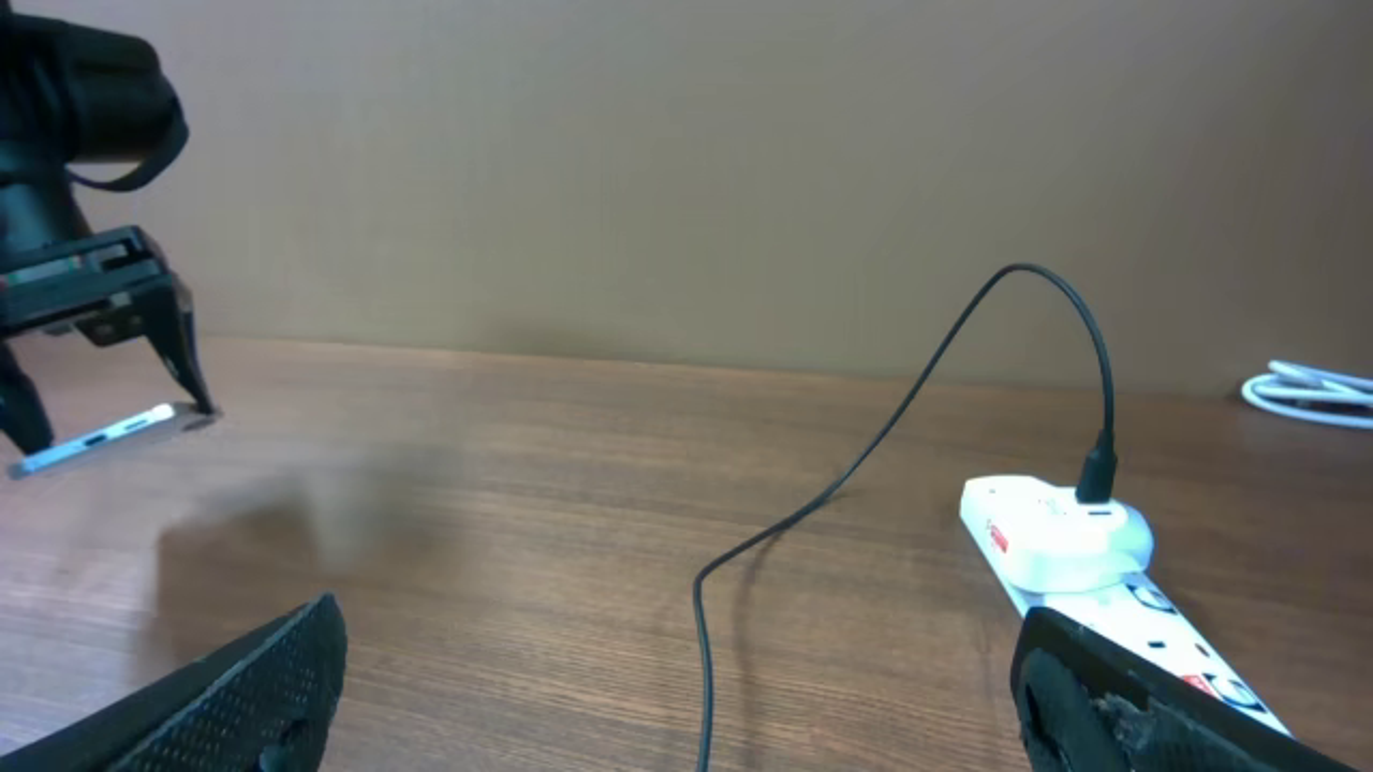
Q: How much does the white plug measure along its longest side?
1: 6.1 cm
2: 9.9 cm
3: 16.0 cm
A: 2
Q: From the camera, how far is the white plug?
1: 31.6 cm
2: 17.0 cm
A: 1
